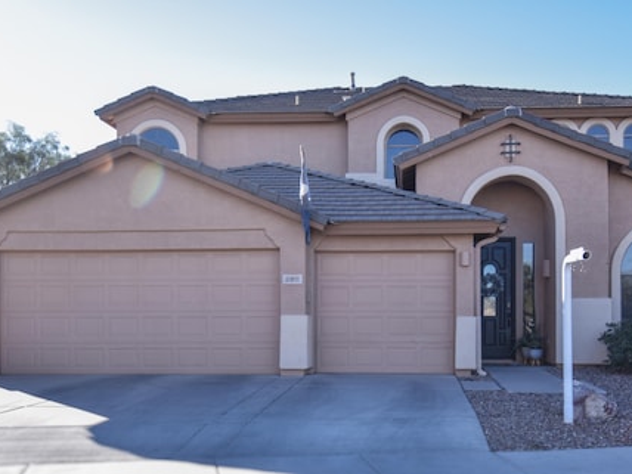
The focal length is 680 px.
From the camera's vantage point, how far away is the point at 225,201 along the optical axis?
38.6 feet

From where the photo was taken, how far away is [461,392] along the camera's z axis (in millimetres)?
9893

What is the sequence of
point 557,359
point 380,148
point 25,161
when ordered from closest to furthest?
point 557,359 → point 380,148 → point 25,161

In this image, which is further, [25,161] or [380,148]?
[25,161]

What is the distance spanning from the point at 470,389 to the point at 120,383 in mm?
5501

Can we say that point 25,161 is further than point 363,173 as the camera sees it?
Yes

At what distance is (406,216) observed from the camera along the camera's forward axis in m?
11.3

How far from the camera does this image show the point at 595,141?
12.8 m

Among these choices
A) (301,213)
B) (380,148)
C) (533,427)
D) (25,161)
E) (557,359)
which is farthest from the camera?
(25,161)

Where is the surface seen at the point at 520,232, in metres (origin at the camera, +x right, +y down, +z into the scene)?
(4.39, -0.10, 14.24)

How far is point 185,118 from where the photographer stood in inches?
693

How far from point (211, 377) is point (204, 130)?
325 inches

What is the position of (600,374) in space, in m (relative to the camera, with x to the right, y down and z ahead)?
(5.23, 2.53, 12.10)

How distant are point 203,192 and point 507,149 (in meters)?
5.98

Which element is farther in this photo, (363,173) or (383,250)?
(363,173)

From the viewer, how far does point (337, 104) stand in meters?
17.4

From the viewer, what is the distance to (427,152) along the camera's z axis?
1319 cm

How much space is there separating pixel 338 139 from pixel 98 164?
6976mm

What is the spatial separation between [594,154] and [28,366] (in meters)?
11.2

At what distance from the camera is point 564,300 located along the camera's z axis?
8.01m

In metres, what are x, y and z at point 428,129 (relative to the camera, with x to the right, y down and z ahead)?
(2.78, -2.65, 16.47)

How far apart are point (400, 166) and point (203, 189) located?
3.90 m

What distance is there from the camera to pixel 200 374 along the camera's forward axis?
11786 mm
